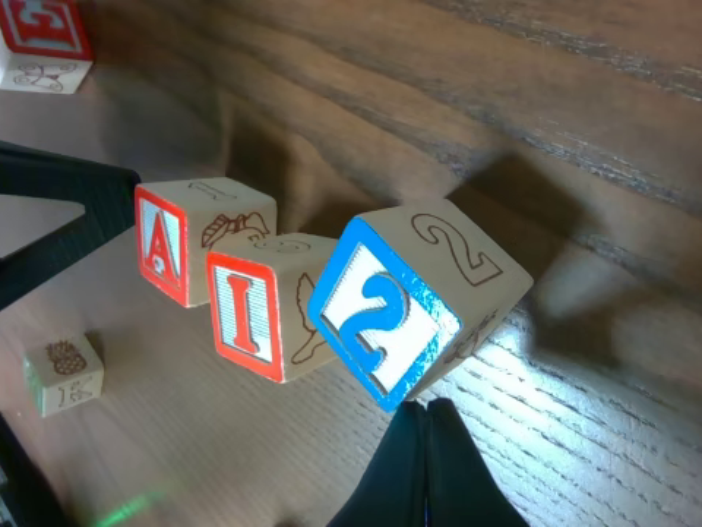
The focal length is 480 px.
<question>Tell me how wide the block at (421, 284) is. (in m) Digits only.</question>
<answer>0.040</answer>
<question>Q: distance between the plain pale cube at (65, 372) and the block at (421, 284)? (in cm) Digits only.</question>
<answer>27.7</answer>
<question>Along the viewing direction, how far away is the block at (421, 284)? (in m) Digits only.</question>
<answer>0.082</answer>
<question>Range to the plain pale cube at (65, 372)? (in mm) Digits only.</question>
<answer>264</answer>
